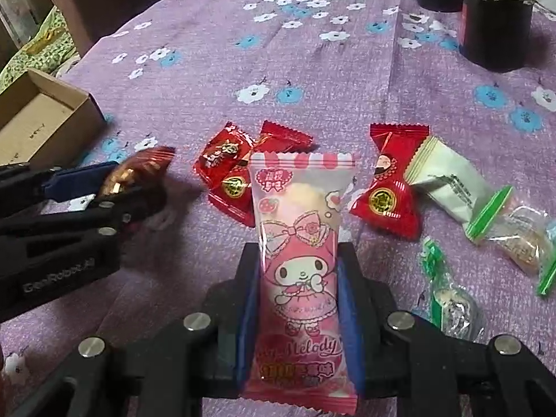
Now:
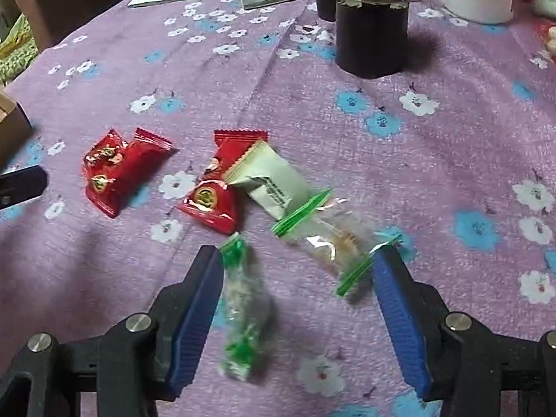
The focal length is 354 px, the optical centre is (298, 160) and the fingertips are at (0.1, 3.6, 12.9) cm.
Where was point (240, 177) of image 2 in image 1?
[421, 177]
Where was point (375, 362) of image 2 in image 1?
out of view
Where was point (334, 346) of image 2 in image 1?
[535, 342]
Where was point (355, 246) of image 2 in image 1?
[552, 244]
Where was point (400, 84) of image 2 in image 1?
[528, 79]
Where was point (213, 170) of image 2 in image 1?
[386, 169]
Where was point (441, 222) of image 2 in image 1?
out of view
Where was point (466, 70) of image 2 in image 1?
out of view
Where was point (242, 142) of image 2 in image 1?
[405, 138]
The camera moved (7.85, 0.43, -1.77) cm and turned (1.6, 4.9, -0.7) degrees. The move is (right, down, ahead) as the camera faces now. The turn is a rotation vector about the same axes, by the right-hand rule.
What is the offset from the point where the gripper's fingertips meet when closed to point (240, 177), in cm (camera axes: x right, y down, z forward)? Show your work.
In image 1: (421, 177)
Lens distortion: small
Corrected for the turn = (421, 177) rotated by (-1.6, -4.9, 0.7) degrees = (388, 188)
Parallax in x = 388 − 240 = 148 px
Pixels from centre = 388 − 298 = 90 px
Depth = (focal length × move right − pixels from centre × move ahead) / parallax = (354 × 7.85 − 90 × (-1.77)) / 148 = (2778.9 − (-159.3)) / 148 = 2938.2 / 148 = 19.9 cm
Right of the camera = (x − centre x) × depth / focal length = (240 − 298) × 19.9 / 354 = -3.3 cm
Down from the camera = (y − centre y) × depth / focal length = (177 − 160) × 19.9 / 354 = 1.0 cm
Offset = (right, down, depth) − fingertips = (-3.3, 1.0, 19.9) − (0.1, 3.6, 12.9) = (-3.4, -2.6, 7.0) cm
Between the fingers? no
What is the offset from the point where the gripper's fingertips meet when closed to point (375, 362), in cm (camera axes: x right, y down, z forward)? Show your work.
In image 1: out of view, so can't triangulate
Depth ≈ 13.2 cm
Right of the camera ≈ 3.3 cm
Down from the camera ≈ 8.7 cm
Offset = (right, down, depth) − fingertips = (3.3, 8.7, 13.2) − (0.1, 3.6, 12.9) = (3.2, 5.1, 0.3) cm
Between the fingers? no
